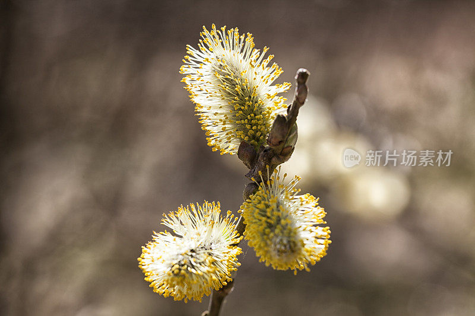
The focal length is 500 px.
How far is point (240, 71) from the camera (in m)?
0.138
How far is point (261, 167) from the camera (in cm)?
12.7
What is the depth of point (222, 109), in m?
0.138
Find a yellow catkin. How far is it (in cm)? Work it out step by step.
Position in the image: (232, 88)
Opposite edges: (213, 24), (251, 144)
Size in pixels = sqrt((251 - 213)^2 + (144 - 24)^2) = 126 px
Actual size ≈ 3.5 cm
Distance from the camera = focal length * actual size / size in pixels = 500 * 3.5 / 126 = 13.9 cm
